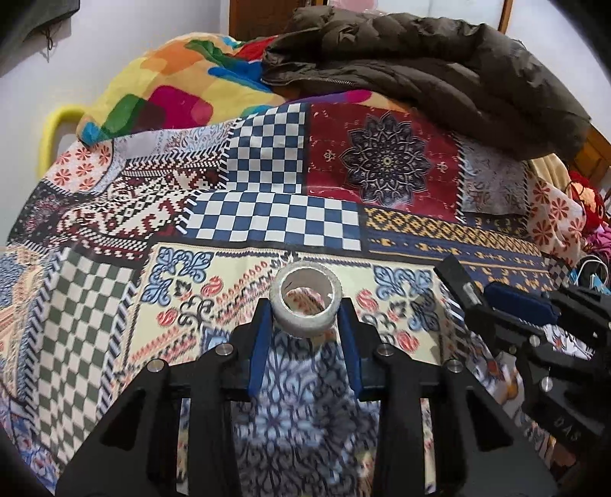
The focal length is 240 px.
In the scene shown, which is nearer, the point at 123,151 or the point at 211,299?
the point at 211,299

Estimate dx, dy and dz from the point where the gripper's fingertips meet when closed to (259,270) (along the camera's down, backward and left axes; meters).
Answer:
(-0.018, -0.029, 0.032)

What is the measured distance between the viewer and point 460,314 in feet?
0.49

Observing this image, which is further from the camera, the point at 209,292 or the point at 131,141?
the point at 131,141

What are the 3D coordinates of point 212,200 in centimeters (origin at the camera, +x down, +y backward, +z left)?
(-4.2, -19.7, 8.4)

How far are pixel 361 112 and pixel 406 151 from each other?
7.5cm

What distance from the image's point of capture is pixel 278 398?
11.3 centimetres

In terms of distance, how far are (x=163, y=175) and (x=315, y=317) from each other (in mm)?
314

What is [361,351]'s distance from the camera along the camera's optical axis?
77mm

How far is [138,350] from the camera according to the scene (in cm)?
11.8

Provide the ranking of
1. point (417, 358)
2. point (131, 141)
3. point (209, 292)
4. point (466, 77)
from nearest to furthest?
point (417, 358) → point (209, 292) → point (466, 77) → point (131, 141)

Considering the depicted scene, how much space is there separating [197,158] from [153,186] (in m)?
0.07

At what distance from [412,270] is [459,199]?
173 millimetres

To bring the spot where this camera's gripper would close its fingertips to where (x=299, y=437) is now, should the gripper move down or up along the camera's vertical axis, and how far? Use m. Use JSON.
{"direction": "down", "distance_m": 0.072}

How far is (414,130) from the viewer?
0.807 feet

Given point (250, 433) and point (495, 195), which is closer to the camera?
point (250, 433)

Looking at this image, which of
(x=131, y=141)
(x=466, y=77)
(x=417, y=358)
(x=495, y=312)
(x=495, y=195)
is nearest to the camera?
(x=495, y=312)

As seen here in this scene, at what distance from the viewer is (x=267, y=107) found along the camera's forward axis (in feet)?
1.00

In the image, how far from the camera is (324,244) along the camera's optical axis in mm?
176

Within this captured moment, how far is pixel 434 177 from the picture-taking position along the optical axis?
0.26 metres

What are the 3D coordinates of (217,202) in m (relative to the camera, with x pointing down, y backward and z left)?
(-0.040, -0.197, 0.078)

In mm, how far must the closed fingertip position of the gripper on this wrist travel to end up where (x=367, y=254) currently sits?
71

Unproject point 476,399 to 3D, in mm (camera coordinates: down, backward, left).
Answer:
(47, -46, -53)

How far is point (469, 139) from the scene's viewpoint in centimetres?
23.7

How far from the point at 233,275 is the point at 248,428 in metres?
0.10

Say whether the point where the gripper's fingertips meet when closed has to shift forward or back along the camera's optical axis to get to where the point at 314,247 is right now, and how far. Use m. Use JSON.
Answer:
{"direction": "forward", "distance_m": 0.044}

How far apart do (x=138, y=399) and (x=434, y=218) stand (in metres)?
0.26
